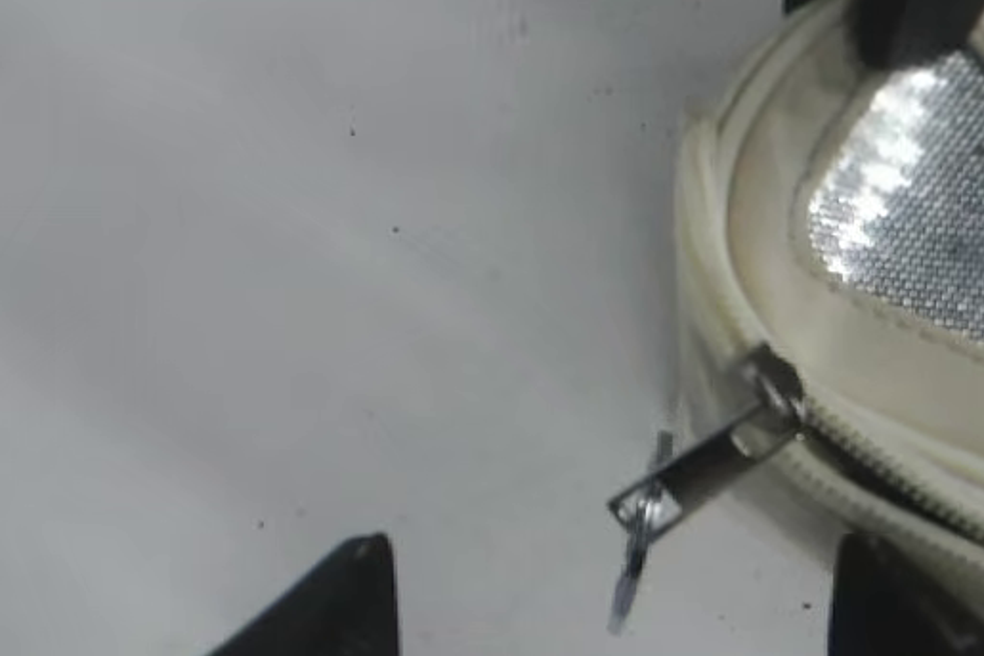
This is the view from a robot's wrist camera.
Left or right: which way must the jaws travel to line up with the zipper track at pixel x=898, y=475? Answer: right
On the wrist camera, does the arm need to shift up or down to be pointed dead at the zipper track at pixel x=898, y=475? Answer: up
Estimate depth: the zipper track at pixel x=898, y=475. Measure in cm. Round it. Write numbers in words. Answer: twelve centimetres
